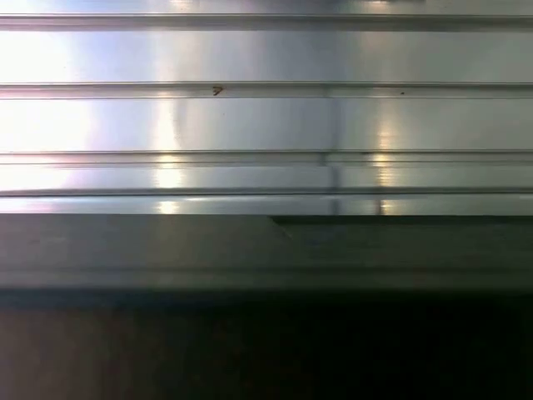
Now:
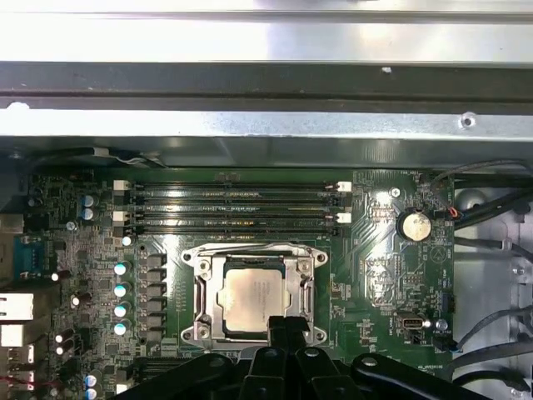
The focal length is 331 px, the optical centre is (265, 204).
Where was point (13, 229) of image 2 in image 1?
out of view
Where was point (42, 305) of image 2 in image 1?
out of view
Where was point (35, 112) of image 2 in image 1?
out of view
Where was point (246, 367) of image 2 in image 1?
on the gripper
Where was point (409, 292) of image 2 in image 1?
out of view
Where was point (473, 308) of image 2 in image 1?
out of view
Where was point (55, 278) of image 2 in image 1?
out of view
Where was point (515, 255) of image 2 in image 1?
out of view
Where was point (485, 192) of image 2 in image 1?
out of view
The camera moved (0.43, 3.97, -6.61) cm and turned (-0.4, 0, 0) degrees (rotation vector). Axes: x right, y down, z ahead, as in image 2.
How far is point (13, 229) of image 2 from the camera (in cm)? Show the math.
Match in image 1: out of view, so can't triangulate
Depth: about 20.9 cm
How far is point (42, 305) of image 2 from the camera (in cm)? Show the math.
Match in image 1: out of view, so can't triangulate
Depth: about 21.6 cm
